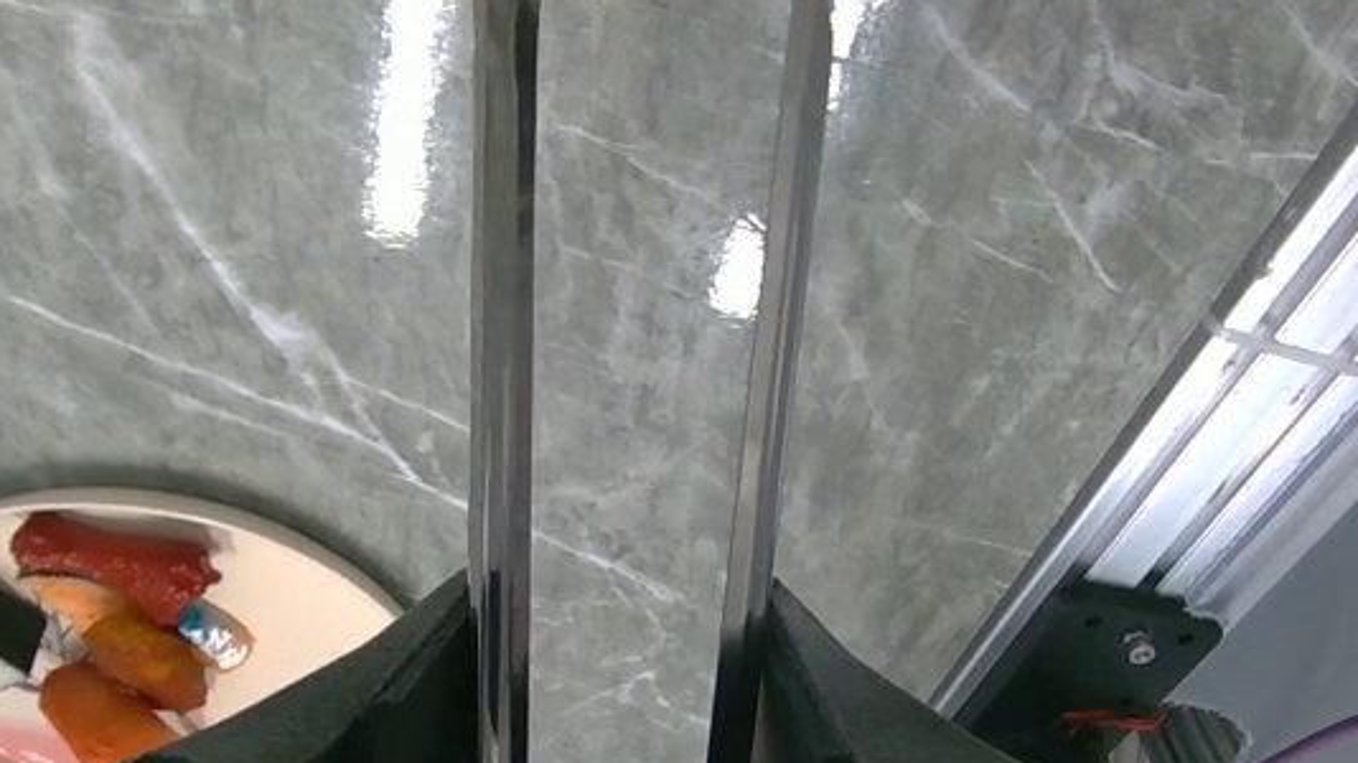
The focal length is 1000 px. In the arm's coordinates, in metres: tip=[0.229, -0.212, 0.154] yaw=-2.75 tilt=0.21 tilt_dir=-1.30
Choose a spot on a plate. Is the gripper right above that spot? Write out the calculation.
Plate: at (306, 606)
Spot straight below the gripper: (633, 193)
Offset right in the picture: about -0.118 m
Offset up in the picture: about -0.154 m
Picture right, in the arm's axes = (cos(yaw), sin(yaw)) = (cos(-2.75), sin(-2.75)) = (-0.924, -0.382)
Picture up, in the arm's axes = (-sin(yaw), cos(yaw)) = (0.382, -0.924)
Move = offset right * picture right + offset up * picture up = -0.118 * (-0.924, -0.382) + (-0.154) * (0.382, -0.924) = (0.050, 0.187) m
Target = tip + move = (0.229, -0.212) + (0.050, 0.187) = (0.279, -0.025) m
Length of the move = sqrt(0.050^2 + 0.187^2) = 0.194 m
Lined up (within 0.02 m)? 0.194 >= 0.02, so no
